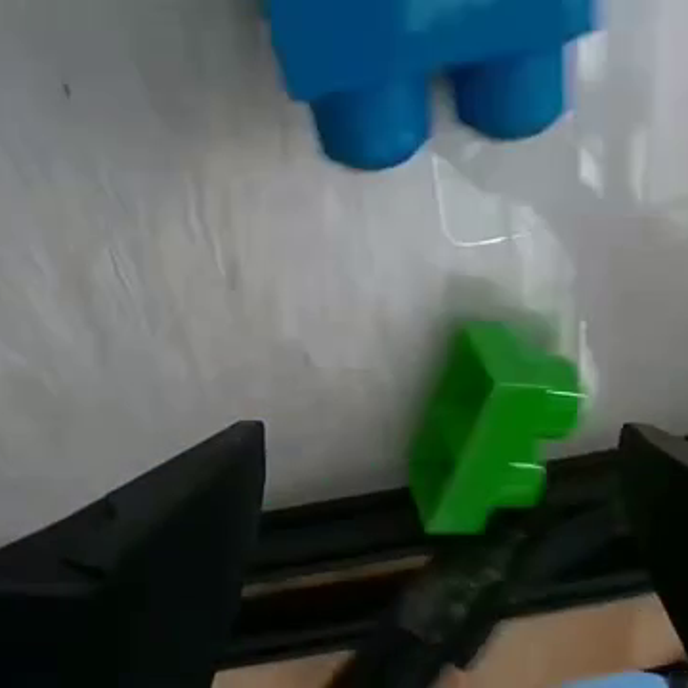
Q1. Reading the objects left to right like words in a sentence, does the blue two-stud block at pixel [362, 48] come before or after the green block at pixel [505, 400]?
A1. Before

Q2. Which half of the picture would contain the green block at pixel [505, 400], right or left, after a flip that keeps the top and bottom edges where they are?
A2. Left

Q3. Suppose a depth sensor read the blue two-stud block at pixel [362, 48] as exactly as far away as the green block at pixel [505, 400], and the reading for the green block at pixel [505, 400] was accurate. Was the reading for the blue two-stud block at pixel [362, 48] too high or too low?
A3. Too high

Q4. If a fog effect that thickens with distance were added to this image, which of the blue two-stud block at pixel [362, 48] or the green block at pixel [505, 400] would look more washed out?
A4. The green block

